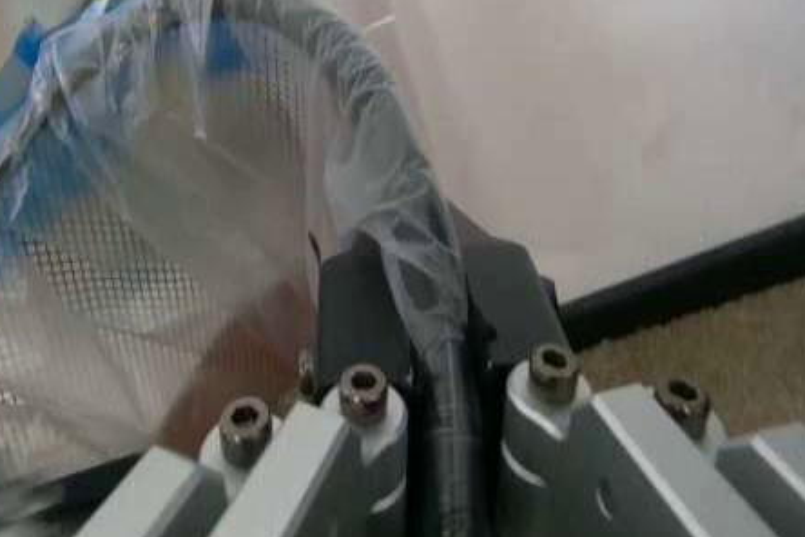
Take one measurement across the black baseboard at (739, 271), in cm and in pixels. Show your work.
Actual size ≈ 4.6 cm
Endpoints: (729, 244), (748, 293)
Size in the image = √((748 − 729)² + (293 − 244)²) = 53 px
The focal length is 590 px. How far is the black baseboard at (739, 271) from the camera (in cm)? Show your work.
Distance = focal length × actual size ÷ size in the image = 590 × 4.6 ÷ 53 = 51.2 cm
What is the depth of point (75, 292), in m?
0.22
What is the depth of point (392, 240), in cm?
10.5
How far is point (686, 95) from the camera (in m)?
0.42
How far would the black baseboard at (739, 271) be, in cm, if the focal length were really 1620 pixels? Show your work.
Distance = focal length × actual size ÷ size in the image = 1620 × 4.6 ÷ 53 = 140.6 cm
